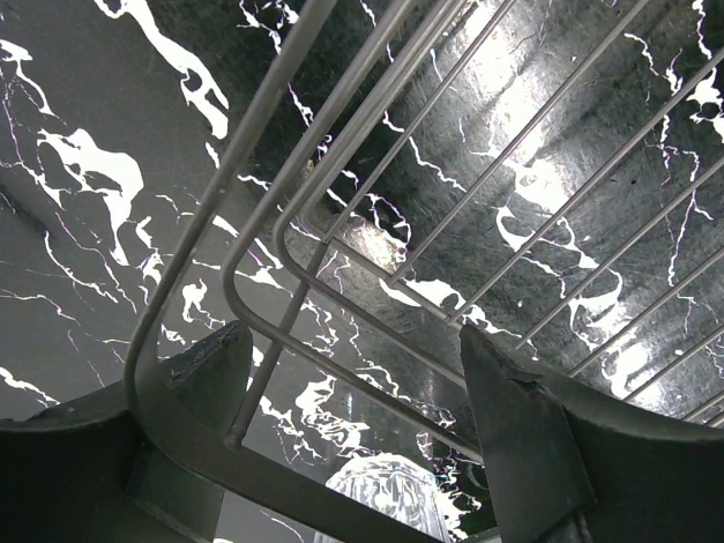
- does point [614, 138] sit closer to the lens than point [286, 391] does
Return a boolean.
- True
- Point [594, 504] or point [329, 260]: which one is farther away from the camera?
- Point [329, 260]
- distance camera point [514, 229]
- 18.5 centimetres
- depth from camera for point [550, 202]
- 17.9 centimetres
- How far apart, point to point, are point [594, 504] and point [514, 229]?
- 13.2 centimetres
- Q: distance between point [286, 391] and point [554, 19]?
- 19.4 centimetres
- Any idea how far point [614, 138] is from point [550, 202]?
- 3.2 centimetres
